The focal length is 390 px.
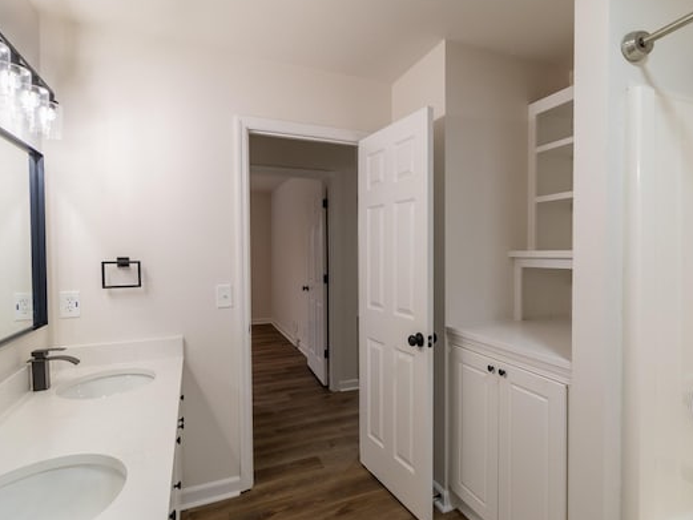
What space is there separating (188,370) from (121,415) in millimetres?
857

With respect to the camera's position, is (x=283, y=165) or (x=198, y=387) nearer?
(x=198, y=387)

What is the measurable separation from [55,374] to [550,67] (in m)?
3.04

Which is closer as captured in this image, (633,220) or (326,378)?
(633,220)

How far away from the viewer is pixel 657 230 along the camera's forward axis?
45.6 inches

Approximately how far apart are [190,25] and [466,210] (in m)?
1.64

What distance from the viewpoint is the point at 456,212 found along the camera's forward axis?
203cm

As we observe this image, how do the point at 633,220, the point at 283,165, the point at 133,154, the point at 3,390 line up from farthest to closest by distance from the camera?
the point at 283,165 → the point at 133,154 → the point at 3,390 → the point at 633,220

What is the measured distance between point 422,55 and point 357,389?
295 centimetres

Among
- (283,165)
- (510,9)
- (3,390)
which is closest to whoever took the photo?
(3,390)

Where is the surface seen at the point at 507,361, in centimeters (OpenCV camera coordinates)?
(69, 43, 161)

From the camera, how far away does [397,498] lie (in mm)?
2111

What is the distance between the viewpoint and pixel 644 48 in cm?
114

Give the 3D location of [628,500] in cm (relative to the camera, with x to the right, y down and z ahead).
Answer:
(88, 75, 114)

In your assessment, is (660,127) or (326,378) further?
(326,378)

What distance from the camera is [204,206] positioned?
7.14 feet

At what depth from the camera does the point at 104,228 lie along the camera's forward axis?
6.59ft

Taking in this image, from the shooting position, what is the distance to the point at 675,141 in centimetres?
119

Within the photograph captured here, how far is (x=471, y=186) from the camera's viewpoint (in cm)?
206

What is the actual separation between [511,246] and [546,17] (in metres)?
1.13

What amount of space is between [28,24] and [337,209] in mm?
2439

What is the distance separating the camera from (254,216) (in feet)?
23.5

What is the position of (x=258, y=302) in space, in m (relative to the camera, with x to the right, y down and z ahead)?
(-1.56, 0.77, 7.19)
